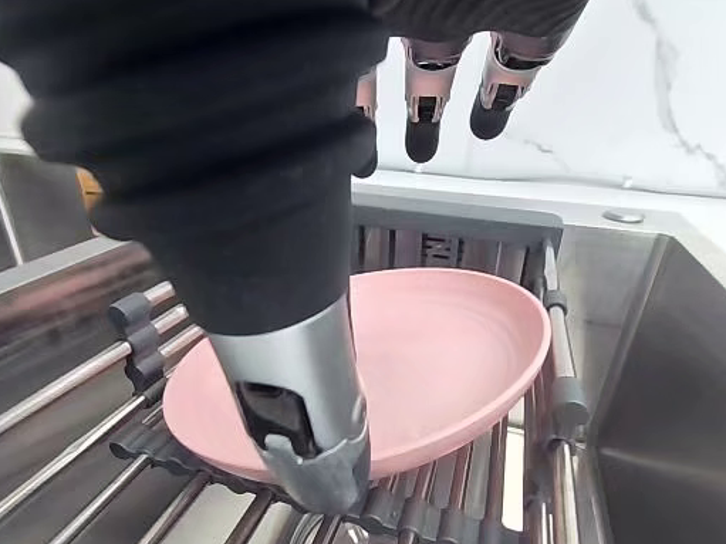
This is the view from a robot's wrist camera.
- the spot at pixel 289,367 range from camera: 6.4 centimetres
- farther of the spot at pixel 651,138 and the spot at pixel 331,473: The spot at pixel 651,138
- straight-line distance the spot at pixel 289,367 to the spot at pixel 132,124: 3.8 centimetres
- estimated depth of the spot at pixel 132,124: 4.7 centimetres
